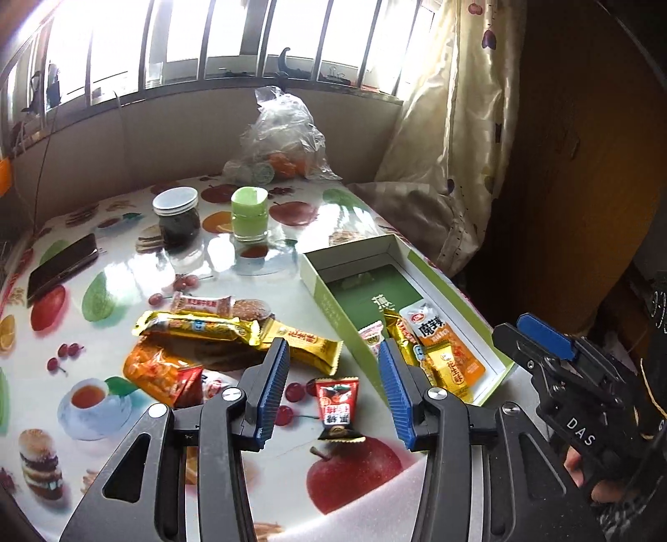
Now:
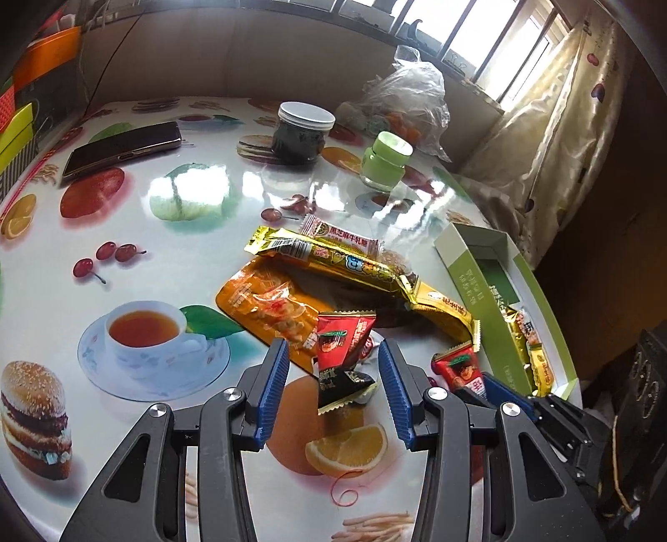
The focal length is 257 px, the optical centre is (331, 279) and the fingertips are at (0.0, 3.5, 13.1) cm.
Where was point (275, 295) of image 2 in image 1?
[152, 361]
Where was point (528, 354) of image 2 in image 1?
[418, 359]
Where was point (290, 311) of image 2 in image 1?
[160, 371]
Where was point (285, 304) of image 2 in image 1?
[157, 366]
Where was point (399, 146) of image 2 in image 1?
[254, 197]
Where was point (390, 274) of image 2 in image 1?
[229, 326]
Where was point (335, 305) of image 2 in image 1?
[195, 359]
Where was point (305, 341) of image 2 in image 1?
[171, 390]
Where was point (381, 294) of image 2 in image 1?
[231, 343]
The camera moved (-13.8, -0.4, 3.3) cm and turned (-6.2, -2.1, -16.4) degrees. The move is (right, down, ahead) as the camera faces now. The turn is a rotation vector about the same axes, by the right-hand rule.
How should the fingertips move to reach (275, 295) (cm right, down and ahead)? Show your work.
In image 1: (152, 361)
Lens distortion: too large to triangulate
Depth by eye: about 17.1 cm
Right of the camera = (x - centre x) * depth / focal length = (275 - 331) * 17.1 / 257 = -3.7 cm
Down from the camera = (y - centre y) * depth / focal length = (295 - 279) * 17.1 / 257 = 1.1 cm
From the fingertips = (right, down, depth) - fingertips = (-3.7, 1.1, 17.1) - (0.0, 3.5, 13.1) = (-3.7, -2.4, 4.0) cm
Would closing now pinch that exact spot? no
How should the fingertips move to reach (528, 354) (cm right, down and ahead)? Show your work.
In image 1: (418, 359)
Lens distortion: too large to triangulate
Depth by eye: about 20.4 cm
Right of the camera: about 21.0 cm
Down from the camera: about 7.9 cm
From the fingertips = (right, down, depth) - fingertips = (21.0, 7.9, 20.4) - (0.0, 3.5, 13.1) = (21.0, 4.4, 7.3) cm
Would closing now pinch that exact spot? no
